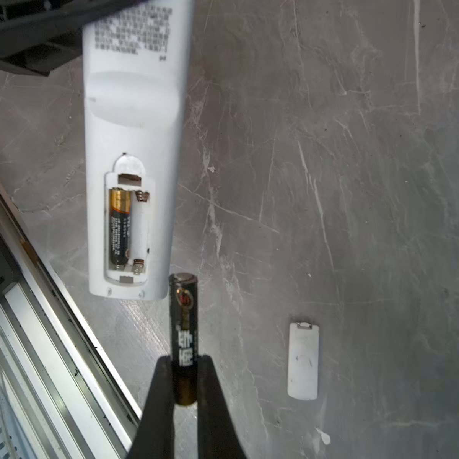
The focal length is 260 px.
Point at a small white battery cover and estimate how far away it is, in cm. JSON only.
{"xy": [303, 332], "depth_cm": 22.7}
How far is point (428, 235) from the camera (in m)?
0.232
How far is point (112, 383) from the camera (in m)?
0.259
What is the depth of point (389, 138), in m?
0.249
